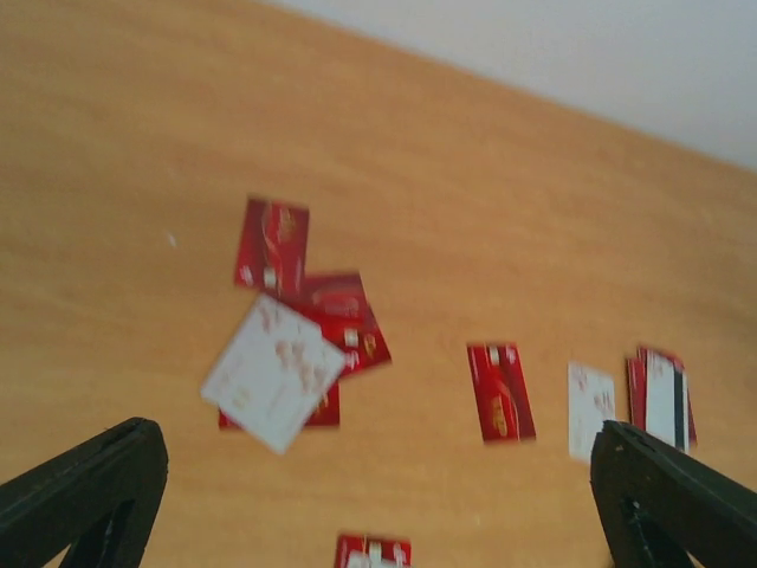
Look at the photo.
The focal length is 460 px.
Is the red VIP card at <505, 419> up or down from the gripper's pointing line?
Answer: down
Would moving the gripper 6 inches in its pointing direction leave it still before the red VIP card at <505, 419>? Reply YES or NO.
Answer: YES
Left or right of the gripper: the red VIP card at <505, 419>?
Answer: right
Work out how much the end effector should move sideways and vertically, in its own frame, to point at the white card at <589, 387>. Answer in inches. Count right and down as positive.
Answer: [7.8, 8.2]
